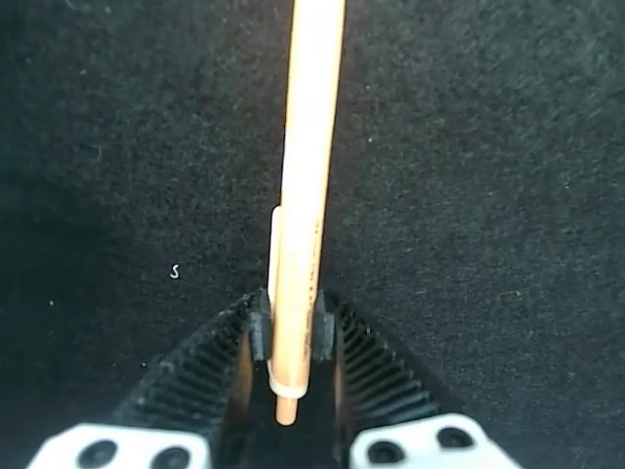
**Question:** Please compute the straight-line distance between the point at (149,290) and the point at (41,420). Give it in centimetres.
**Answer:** 7.1cm

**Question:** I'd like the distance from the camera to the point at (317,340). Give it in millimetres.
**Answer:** 120mm

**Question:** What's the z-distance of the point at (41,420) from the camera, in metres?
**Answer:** 0.160m

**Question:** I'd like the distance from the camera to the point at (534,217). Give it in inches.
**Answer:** 5.2in

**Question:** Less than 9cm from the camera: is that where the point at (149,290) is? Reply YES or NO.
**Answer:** NO

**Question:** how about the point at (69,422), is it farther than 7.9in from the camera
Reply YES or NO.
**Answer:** NO

